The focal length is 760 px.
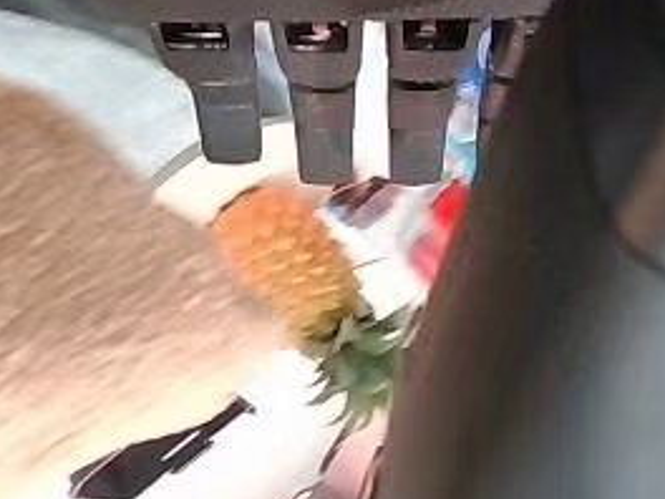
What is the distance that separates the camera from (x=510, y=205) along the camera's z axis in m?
0.061

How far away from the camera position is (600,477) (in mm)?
64

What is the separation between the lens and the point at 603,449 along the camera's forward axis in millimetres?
62

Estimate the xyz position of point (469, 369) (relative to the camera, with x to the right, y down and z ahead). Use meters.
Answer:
(0.012, 0.010, 0.067)

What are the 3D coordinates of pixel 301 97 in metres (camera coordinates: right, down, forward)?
(-0.006, -0.031, 0.153)

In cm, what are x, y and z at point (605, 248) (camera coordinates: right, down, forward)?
(2.0, 0.0, 5.5)

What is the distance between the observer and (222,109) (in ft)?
0.470

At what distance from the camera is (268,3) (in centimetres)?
9.0

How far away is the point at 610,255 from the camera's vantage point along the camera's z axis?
0.180 ft

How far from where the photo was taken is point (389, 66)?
0.500ft

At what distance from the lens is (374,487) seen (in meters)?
0.091

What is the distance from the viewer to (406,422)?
0.078 metres
